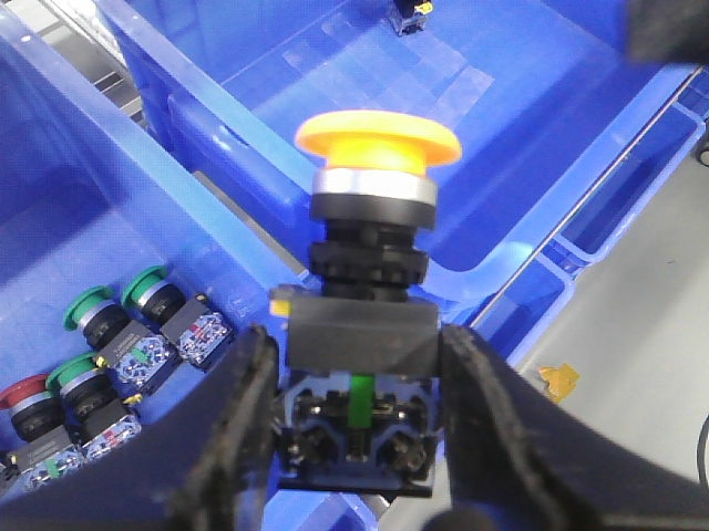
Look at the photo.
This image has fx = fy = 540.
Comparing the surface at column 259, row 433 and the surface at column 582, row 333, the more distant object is the surface at column 582, row 333.
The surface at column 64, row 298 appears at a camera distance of 0.40 metres.
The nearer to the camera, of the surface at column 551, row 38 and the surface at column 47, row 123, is the surface at column 47, row 123.
